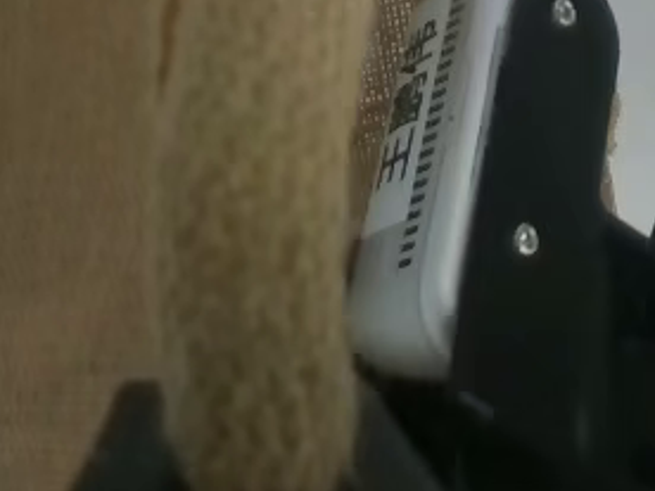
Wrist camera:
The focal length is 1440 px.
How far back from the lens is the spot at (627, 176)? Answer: The spot at (627, 176) lies at roughly 54.0 centimeters from the camera.
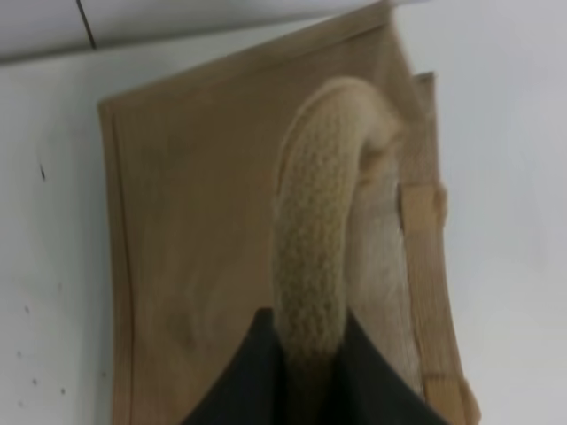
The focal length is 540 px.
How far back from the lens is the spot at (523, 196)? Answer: The spot at (523, 196) lies at roughly 52.0 centimeters from the camera.
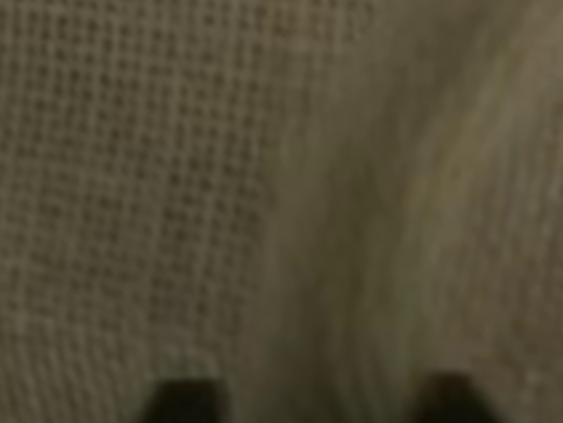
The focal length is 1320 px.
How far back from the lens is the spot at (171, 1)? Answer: The spot at (171, 1) lies at roughly 15.8 centimeters from the camera.
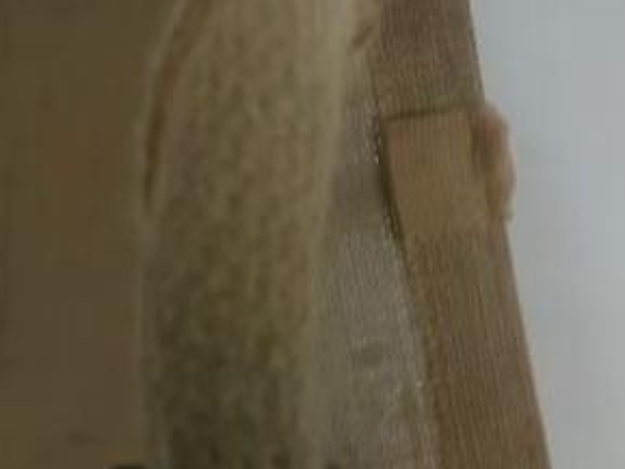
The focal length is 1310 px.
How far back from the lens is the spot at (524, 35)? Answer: The spot at (524, 35) lies at roughly 53.7 centimeters from the camera.
